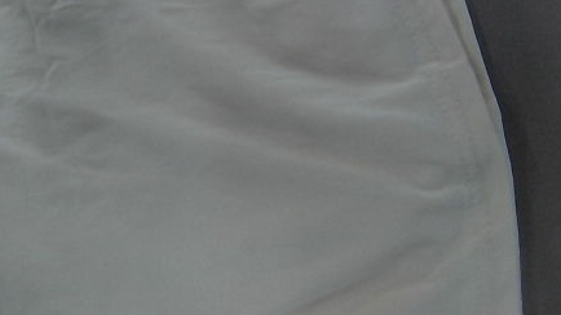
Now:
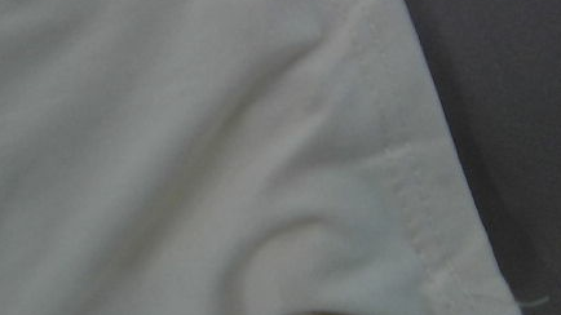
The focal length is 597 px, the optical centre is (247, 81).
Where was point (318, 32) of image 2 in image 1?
[461, 239]
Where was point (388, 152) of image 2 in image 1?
out of view
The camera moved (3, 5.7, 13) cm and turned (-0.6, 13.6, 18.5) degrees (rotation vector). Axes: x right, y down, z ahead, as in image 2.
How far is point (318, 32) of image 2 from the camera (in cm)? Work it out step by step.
Same point in image 1: (461, 239)
Lens distortion: small
Corrected for the turn = (461, 239) rotated by (0.6, -13.6, -18.5) degrees = (348, 174)
Shift in y = 174 - 32 = 142 px
Pixels from centre = 174 - 81 = 93 px
Depth = (focal length * move down - pixels from centre * move ahead) / shift = (597 * 5.7 - 93 * 13) / 142 = (3402.9 - 1209) / 142 = 2193.9 / 142 = 15.5 cm
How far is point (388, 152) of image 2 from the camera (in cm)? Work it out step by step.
Same point in image 1: out of view, so can't triangulate
Depth by eye ≈ 15.5 cm
